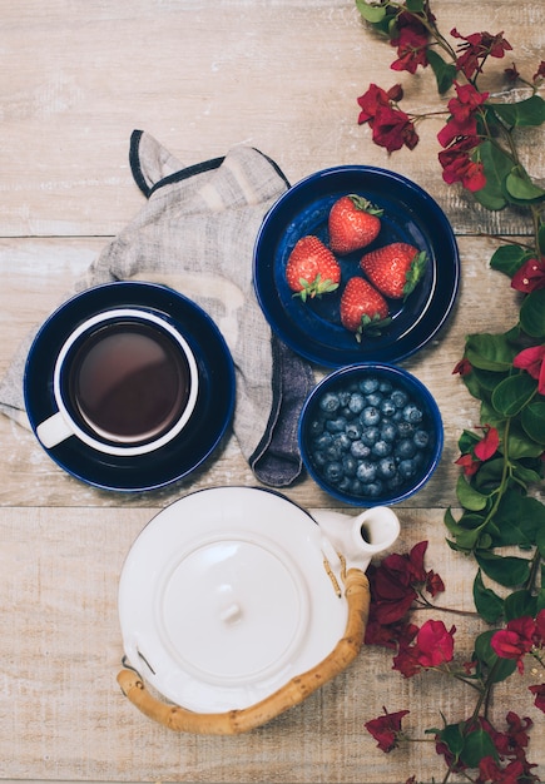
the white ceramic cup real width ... 10.2 cm
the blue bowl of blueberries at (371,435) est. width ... 10.2 cm
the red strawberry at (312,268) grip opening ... 3.8 cm
